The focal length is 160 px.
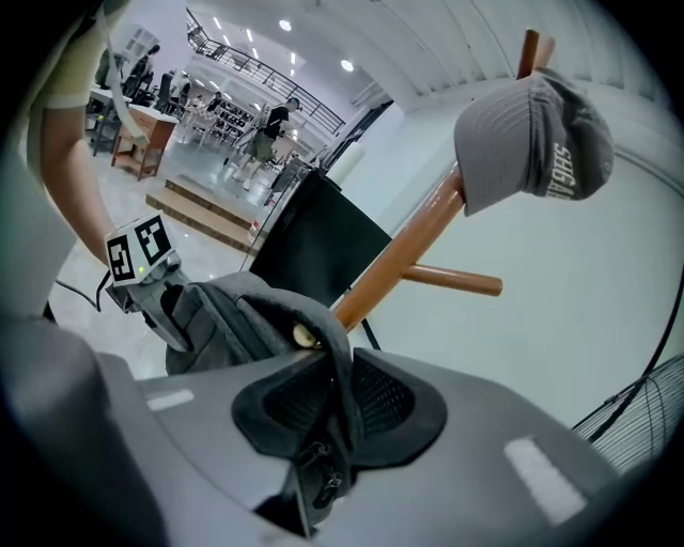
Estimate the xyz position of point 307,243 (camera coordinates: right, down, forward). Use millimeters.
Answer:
(-121, -89, 514)

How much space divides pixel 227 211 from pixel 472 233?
7.631 feet

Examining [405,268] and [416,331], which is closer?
[405,268]

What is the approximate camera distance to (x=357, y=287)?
0.542ft

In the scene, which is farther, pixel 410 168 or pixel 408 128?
pixel 408 128

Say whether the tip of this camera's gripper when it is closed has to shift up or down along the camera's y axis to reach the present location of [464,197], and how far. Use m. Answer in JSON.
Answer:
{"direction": "up", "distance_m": 0.121}

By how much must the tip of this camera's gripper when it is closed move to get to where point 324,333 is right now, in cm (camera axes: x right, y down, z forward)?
(-0.6, -1.0, -0.3)

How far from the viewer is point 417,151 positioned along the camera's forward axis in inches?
47.99

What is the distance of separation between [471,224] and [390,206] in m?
0.616

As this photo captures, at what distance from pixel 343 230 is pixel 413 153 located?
1366 millimetres

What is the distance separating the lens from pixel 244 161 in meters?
2.222

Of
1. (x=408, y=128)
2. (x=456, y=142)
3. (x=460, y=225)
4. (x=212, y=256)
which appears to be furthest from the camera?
(x=408, y=128)

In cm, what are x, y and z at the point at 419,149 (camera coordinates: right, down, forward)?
(69.3, -112.2, 120.8)

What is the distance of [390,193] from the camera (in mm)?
1258

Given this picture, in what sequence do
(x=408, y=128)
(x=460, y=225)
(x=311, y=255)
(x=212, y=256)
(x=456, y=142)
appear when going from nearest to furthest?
1. (x=456, y=142)
2. (x=311, y=255)
3. (x=460, y=225)
4. (x=212, y=256)
5. (x=408, y=128)

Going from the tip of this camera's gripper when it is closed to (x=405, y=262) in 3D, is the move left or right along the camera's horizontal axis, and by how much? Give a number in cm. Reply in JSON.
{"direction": "right", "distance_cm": 6.4}

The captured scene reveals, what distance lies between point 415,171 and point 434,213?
1.338m

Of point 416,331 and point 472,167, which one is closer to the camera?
point 472,167

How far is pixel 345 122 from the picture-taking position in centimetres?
501.7

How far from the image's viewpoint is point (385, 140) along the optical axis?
188.3 centimetres

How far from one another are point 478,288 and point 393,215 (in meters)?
1.266

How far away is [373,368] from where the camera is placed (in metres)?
0.083

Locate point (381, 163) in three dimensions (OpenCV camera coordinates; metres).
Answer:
(0.420, -1.225, 1.642)

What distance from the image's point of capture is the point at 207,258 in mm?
1263

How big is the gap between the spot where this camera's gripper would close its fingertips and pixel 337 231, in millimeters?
456

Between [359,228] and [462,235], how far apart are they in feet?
2.403

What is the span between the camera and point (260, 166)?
231.9 centimetres
